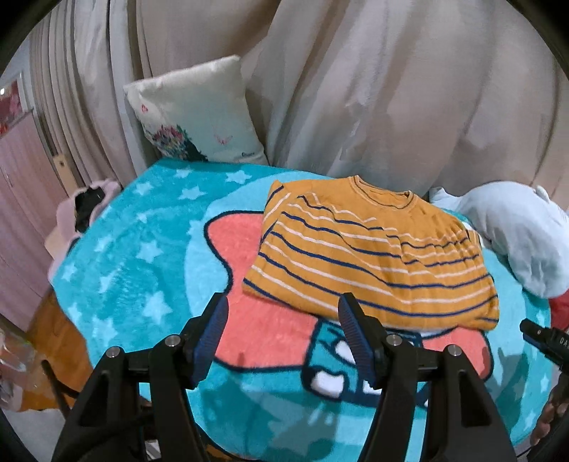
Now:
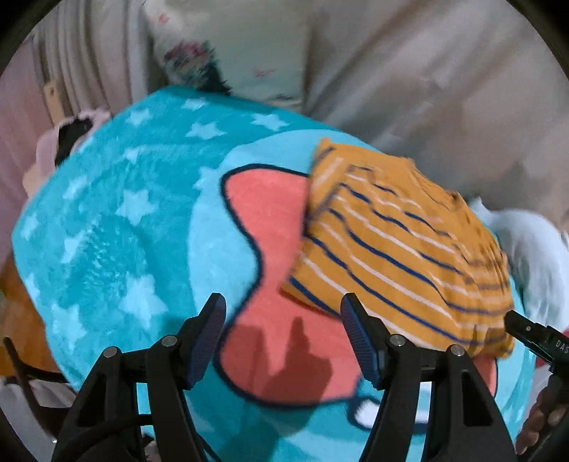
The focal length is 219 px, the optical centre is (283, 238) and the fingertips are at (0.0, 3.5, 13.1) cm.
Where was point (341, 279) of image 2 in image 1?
[282, 276]
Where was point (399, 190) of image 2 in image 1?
[335, 205]
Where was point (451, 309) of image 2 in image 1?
[393, 288]
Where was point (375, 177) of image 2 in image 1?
[308, 201]
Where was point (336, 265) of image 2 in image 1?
[277, 268]
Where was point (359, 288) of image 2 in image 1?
[297, 281]
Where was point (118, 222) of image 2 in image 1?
[138, 262]
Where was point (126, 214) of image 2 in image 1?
[143, 257]
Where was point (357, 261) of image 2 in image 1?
[294, 263]
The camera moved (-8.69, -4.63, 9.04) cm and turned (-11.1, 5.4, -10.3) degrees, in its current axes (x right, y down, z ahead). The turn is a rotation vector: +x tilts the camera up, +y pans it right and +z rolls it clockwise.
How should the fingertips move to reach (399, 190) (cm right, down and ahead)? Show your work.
In image 1: (335, 205)
Lens distortion: too large to triangulate
Depth ~ 26.9 cm
Right of the camera ~ 16.1 cm
Down from the camera ~ -6.7 cm
Offset = (right, down, depth) - fingertips = (16.1, -6.7, 26.9) - (0.0, 3.5, 13.1) = (16.1, -10.2, 13.8) cm
Is that point where the fingertips would close? no
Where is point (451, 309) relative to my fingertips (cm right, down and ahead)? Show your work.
In image 1: (393, 288)
Lens distortion: too large to triangulate
Depth ~ 19.0 cm
Right of the camera ~ 19.6 cm
Down from the camera ~ 8.3 cm
Offset = (right, down, depth) - fingertips = (19.6, 8.3, 19.0) - (0.0, 3.5, 13.1) = (19.6, 4.8, 5.9) cm
Is that point where the fingertips would close? no
